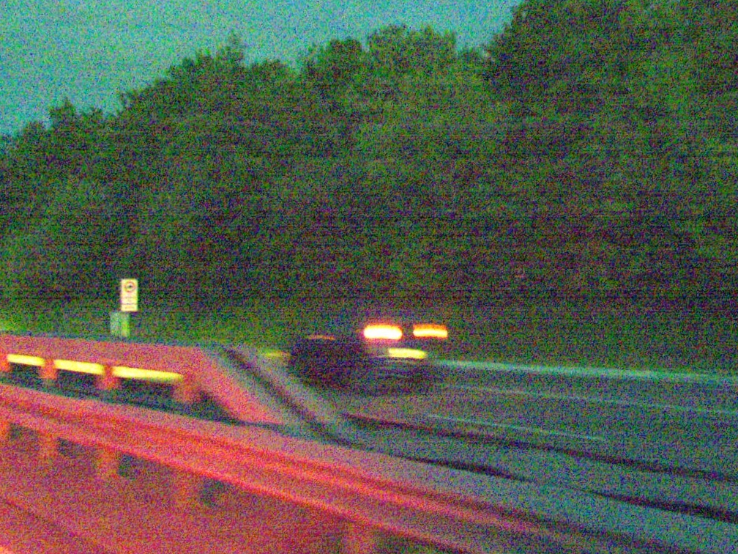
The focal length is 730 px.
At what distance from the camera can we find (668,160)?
22.2 meters

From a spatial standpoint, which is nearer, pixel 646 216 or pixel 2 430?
pixel 2 430

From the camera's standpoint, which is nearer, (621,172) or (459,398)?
(459,398)

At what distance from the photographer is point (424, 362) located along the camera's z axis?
1174cm

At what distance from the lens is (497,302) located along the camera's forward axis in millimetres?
25192

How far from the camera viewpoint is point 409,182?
25.1m

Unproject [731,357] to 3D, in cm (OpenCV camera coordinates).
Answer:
(958, 207, 1819)

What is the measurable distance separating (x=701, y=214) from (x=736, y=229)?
101cm

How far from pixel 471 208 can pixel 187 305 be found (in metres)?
20.7

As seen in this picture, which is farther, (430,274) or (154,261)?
(154,261)

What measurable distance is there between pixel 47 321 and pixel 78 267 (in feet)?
13.2

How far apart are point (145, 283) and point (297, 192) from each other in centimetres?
2129

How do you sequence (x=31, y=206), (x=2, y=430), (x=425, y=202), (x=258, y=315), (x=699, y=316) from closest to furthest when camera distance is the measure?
(x=2, y=430) < (x=699, y=316) < (x=425, y=202) < (x=258, y=315) < (x=31, y=206)

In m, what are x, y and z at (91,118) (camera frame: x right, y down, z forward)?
(-26.72, -15.10, 76.53)

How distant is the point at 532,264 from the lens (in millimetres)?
24032

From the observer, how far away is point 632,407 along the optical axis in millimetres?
11121

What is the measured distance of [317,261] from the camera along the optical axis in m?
32.6

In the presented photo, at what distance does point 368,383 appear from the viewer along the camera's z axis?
498 inches

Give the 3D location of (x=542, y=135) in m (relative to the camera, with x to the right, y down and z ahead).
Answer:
(6.27, -4.93, 25.71)

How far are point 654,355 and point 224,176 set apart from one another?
77.5ft

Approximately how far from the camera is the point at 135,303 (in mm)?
40342

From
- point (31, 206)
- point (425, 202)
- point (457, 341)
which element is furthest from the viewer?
point (31, 206)

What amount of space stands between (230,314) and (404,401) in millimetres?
26367
